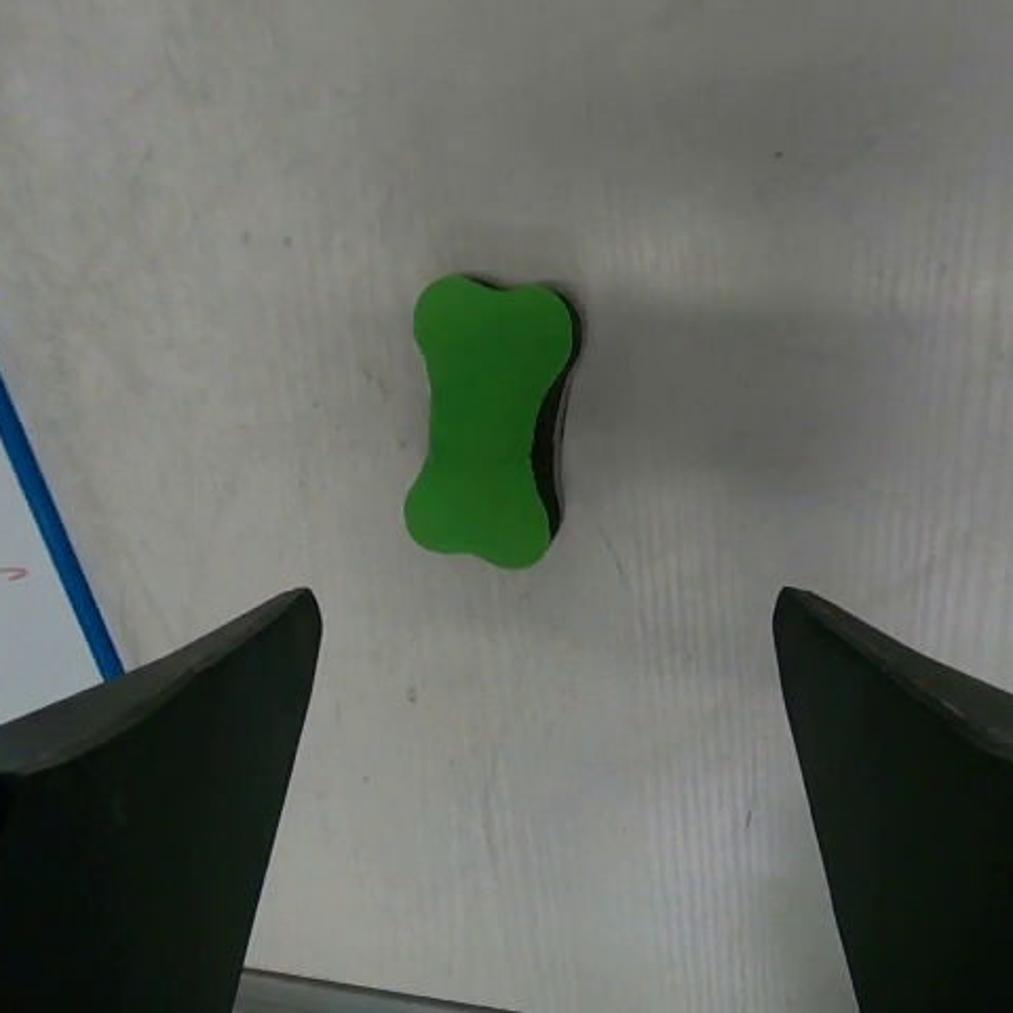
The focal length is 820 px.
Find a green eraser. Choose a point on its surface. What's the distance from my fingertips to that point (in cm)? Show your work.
Where the fingertips would meet: at (541, 612), depth ≈ 14.9 cm
Green eraser: at (499, 347), depth ≈ 19.6 cm
Ahead = object depth - fingertip depth = 19.6 - 14.9 = 4.7 cm
Right of the fingertips ≈ -1.1 cm
Down from the fingertips ≈ -5.8 cm
Distance = sqrt(ahead^2 + right^2 + down^2) = sqrt(4.7^2 + (-1.1)^2 + (-5.8)^2) = 7.5 cm
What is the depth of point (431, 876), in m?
0.274
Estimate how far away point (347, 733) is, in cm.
26.5
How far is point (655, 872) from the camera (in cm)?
25.1
